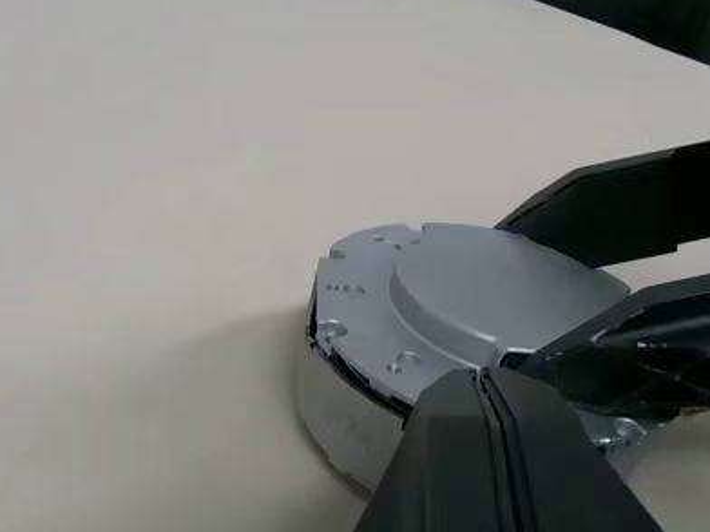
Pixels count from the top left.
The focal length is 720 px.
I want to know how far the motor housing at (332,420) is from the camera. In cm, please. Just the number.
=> 15.6
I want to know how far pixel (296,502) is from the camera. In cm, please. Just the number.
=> 15.2
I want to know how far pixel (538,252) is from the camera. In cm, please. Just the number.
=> 18.0
